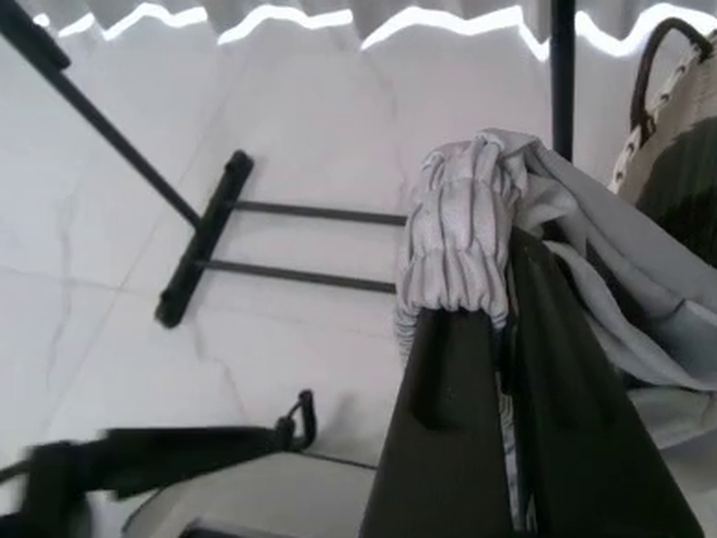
> Which is the closer of the two, pixel column 244, row 6 or pixel column 364, row 280?
Pixel column 364, row 280
> Give the depth of pixel column 30, row 161 relative to the camera.
~159 centimeters
> am i right that pixel column 154, row 69 is further from camera than pixel column 135, row 163
Return a boolean.
True
> How much is the distance from pixel column 135, row 163 to pixel column 244, row 6?
~70 centimeters
